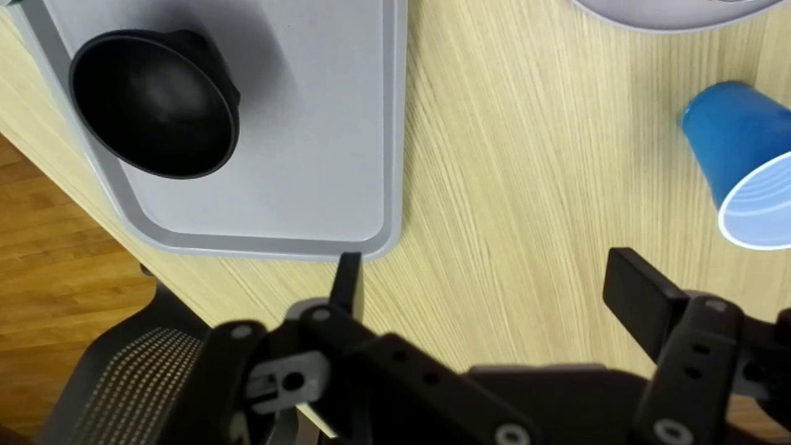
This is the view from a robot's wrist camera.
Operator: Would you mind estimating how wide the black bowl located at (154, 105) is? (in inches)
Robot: I'd put it at 4.9in.
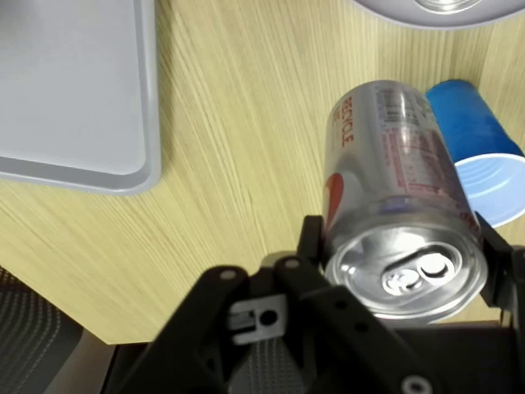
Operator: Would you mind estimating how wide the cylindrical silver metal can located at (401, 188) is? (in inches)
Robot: I'd put it at 2.0in.
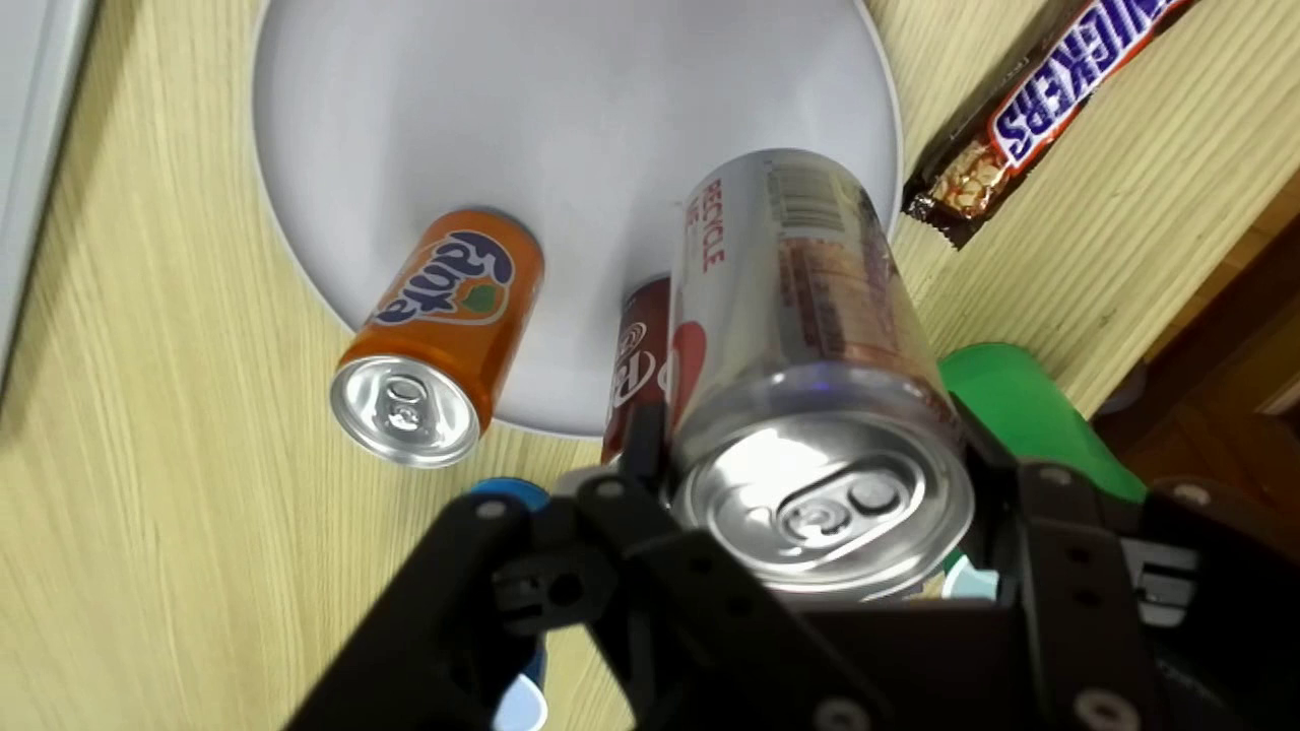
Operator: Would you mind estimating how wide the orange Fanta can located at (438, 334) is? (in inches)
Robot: I'd put it at 2.1in.
